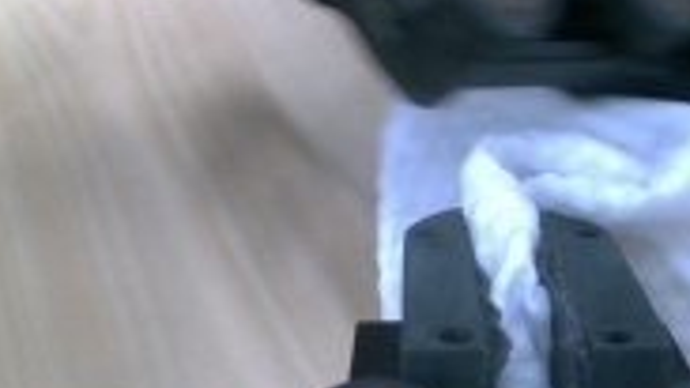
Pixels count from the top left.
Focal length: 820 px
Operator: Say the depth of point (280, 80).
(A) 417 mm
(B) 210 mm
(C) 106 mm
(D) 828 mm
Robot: B
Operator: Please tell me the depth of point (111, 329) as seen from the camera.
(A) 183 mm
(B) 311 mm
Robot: A
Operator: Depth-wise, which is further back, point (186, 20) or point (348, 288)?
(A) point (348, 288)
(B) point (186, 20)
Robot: B
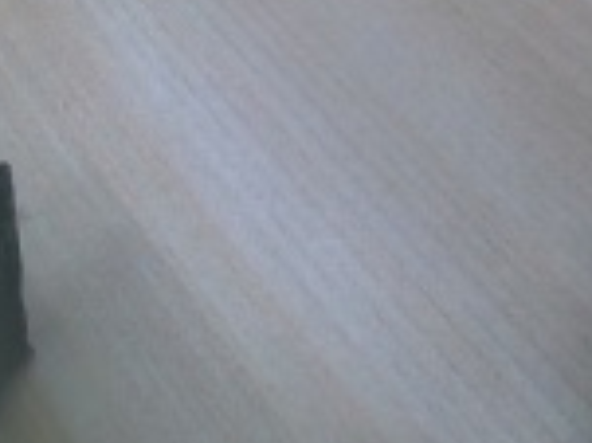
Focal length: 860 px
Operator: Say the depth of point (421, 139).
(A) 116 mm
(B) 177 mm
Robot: A
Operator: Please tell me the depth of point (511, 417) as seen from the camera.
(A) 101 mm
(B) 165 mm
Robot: A
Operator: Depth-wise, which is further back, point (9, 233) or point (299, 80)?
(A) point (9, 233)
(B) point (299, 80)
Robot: B
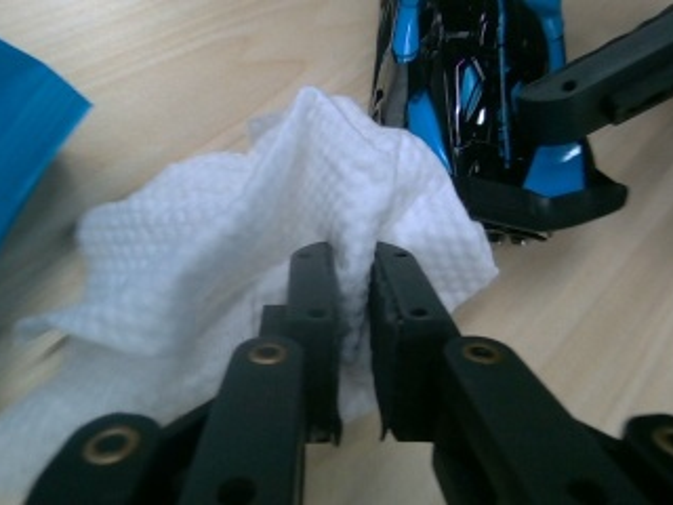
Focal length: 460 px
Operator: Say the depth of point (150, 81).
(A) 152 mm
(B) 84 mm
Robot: A
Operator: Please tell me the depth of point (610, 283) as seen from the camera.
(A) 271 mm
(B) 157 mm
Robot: B
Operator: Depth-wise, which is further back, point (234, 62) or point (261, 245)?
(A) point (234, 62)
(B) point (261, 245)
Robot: A
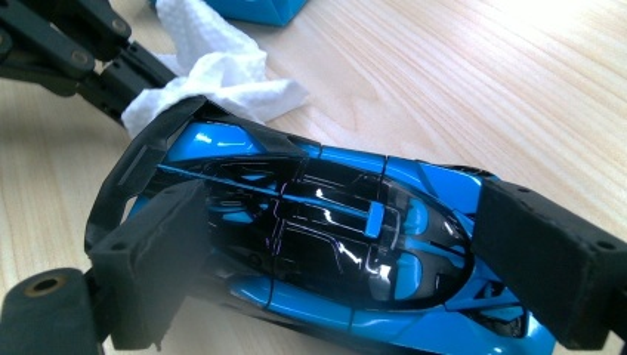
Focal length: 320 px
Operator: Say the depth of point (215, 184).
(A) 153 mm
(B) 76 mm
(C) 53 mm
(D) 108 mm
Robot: D
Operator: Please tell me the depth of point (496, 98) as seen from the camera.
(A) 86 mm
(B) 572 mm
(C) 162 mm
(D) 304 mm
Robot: C
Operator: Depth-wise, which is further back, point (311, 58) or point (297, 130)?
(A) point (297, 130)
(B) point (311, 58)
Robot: B
